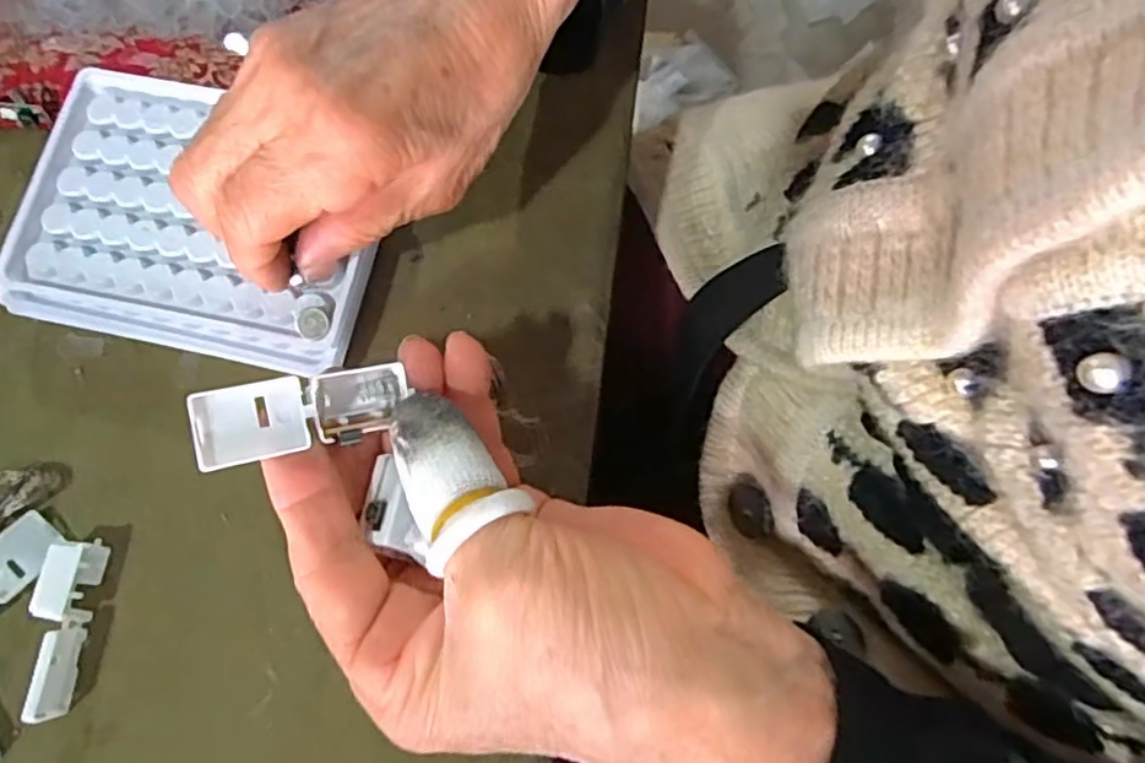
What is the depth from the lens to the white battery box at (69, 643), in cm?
24.3
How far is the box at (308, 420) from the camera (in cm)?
19.1
